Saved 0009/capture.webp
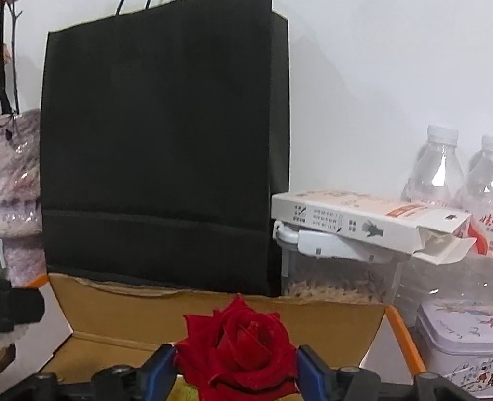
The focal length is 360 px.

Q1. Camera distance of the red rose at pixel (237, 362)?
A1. 117 mm

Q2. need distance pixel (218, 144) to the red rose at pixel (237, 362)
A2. 194 mm

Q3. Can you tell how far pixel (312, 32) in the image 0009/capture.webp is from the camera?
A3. 353 mm

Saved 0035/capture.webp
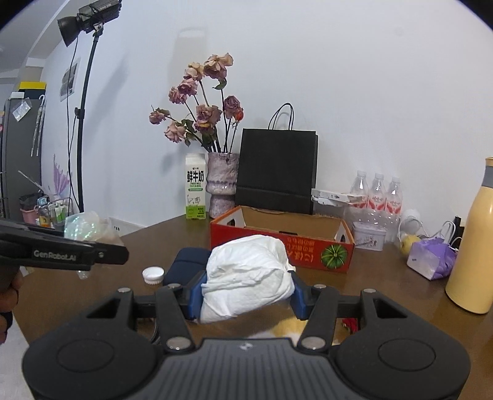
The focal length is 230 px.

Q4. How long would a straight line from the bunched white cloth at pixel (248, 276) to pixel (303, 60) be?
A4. 855 mm

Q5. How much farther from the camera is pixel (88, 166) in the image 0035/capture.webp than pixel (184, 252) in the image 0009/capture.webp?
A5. 973 mm

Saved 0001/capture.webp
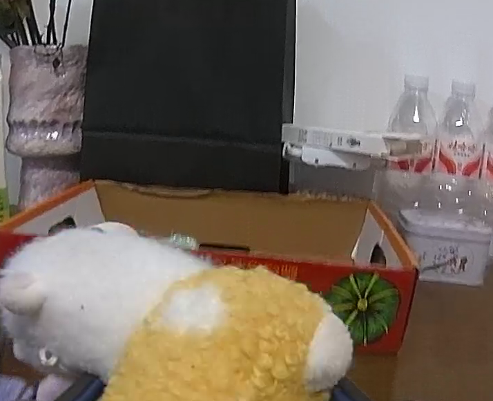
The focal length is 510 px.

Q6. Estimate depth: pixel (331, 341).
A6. 118 mm

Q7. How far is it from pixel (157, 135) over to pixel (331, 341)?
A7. 512 mm

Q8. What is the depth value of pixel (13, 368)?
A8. 303 mm

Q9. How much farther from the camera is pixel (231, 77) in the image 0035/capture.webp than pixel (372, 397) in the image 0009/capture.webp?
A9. 712 mm

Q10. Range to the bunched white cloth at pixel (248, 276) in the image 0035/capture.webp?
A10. 109 mm

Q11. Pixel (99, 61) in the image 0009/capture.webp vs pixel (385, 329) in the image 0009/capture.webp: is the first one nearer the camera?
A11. no

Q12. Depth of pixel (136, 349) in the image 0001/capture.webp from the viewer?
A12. 114 mm

